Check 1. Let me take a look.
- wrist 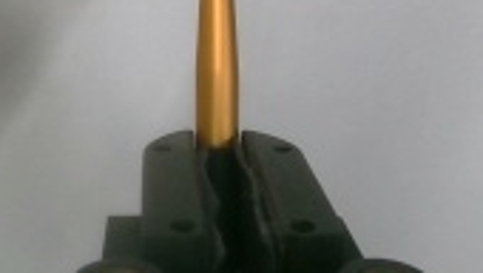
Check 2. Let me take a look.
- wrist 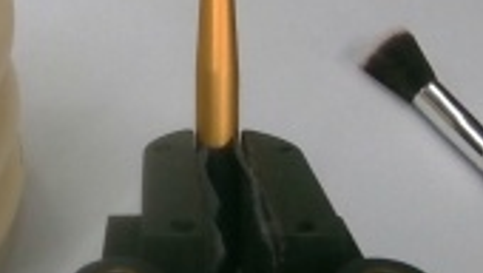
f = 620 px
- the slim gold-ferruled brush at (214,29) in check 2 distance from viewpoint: 87 millimetres
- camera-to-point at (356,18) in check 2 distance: 311 millimetres
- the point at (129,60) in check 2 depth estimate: 259 millimetres
